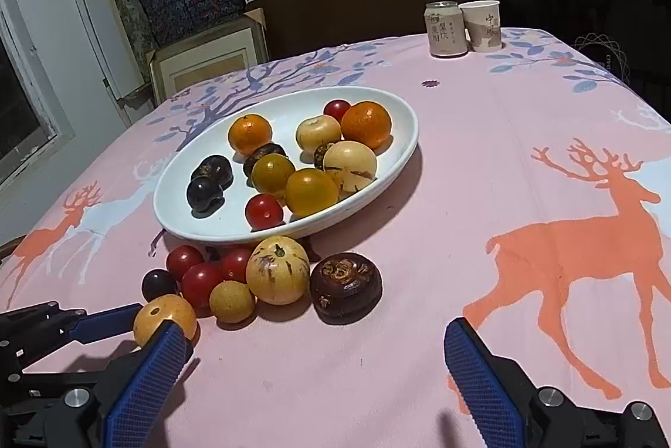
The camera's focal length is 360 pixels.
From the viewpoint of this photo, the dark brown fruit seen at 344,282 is 20.0 cm away.
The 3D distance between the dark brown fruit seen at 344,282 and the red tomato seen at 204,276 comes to 9.5 cm.
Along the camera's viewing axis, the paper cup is 46.1 cm out.
